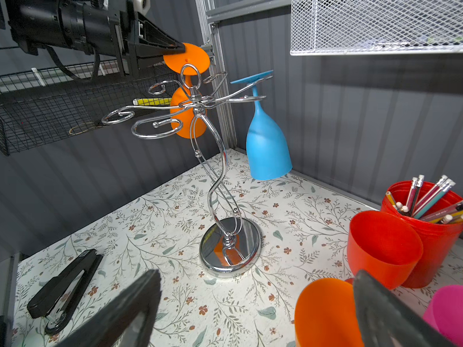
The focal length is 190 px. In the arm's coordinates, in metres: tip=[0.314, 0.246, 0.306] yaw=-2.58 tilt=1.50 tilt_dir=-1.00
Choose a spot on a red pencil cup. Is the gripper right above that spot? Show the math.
Red pencil cup: pixel (439, 236)
Going straight down, the gripper lands: below the picture
Offset right in the picture ≈ 0.255 m
Offset up in the picture ≈ 0.139 m
Picture right, in the arm's axes = (cos(yaw), sin(yaw)) = (cos(-2.58), sin(-2.58)) = (-0.846, -0.533)
Picture up, in the arm's axes = (-sin(yaw), cos(yaw)) = (0.533, -0.846)
Move = offset right * picture right + offset up * picture up = 0.255 * (-0.846, -0.533) + 0.139 * (0.533, -0.846) = (-0.142, -0.254) m
New position = tip + move = (0.314, 0.246) + (-0.142, -0.254) = (0.172, -0.008) m
Length of the move = sqrt((-0.142)^2 + (-0.254)^2) = 0.291 m
Lined up (within 0.02 m)? 0.291 >= 0.02, so no
